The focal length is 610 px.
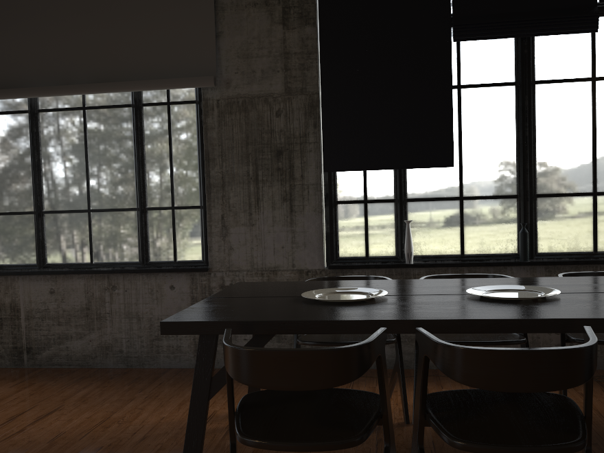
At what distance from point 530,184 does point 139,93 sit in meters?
3.87

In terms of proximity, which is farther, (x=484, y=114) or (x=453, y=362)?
(x=484, y=114)

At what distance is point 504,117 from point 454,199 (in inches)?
34.8

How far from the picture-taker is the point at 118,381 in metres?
5.63

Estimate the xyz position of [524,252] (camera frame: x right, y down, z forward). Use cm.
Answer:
(202, 23, 551)

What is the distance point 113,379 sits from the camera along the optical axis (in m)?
5.70

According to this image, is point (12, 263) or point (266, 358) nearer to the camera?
point (266, 358)

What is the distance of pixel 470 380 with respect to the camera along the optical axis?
2.37 m

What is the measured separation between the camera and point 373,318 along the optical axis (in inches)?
117

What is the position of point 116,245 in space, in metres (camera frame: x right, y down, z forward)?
(-1.89, 0.19, 6.20)

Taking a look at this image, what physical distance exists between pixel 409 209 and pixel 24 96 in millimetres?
3919

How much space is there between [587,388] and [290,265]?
3.50 meters

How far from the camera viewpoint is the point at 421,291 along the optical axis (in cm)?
385

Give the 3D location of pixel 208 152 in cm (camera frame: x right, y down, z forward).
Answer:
(-90, -72, 593)

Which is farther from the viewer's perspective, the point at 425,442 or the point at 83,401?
the point at 83,401

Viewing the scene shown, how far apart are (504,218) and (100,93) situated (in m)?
4.14

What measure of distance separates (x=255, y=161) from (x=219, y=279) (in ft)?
3.92

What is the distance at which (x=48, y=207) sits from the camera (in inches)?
248

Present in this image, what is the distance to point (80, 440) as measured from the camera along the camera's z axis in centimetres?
418

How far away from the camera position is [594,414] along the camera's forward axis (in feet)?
14.2

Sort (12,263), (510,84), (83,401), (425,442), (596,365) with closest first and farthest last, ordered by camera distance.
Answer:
(596,365) < (425,442) < (83,401) < (510,84) < (12,263)

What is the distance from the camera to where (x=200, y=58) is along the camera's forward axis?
5860 mm

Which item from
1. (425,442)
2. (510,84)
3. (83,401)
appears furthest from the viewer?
(510,84)
